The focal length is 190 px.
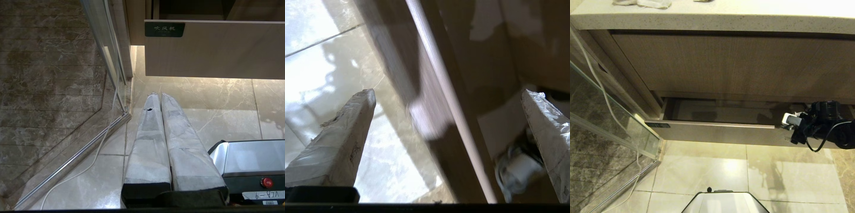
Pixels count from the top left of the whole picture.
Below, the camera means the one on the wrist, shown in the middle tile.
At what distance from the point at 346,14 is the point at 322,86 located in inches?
7.43

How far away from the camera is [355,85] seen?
1.677 ft

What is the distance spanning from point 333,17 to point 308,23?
0.057 meters

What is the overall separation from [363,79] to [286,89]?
0.591 feet

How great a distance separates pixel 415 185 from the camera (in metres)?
0.634

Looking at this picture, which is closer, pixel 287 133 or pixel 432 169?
pixel 287 133

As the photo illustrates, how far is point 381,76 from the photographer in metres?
0.524

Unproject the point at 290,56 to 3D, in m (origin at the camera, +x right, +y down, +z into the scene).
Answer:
(-0.321, -0.117, 0.453)

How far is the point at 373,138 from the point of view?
0.561 metres

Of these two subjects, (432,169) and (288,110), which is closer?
(288,110)

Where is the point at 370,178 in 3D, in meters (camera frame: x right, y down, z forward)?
(-0.174, 0.220, 0.585)

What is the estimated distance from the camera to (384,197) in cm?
61.1

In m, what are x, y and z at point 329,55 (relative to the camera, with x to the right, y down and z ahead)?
(-0.241, -0.126, 0.475)

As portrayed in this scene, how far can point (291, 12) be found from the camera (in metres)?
0.432

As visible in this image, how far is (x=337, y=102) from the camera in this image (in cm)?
50.9

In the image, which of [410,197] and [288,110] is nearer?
[288,110]

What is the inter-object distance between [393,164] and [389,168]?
0.018m

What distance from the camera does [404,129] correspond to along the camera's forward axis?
0.581m

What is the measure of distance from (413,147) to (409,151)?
0.019 meters

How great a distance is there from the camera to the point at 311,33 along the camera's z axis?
0.453 meters

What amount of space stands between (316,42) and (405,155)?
0.390 m
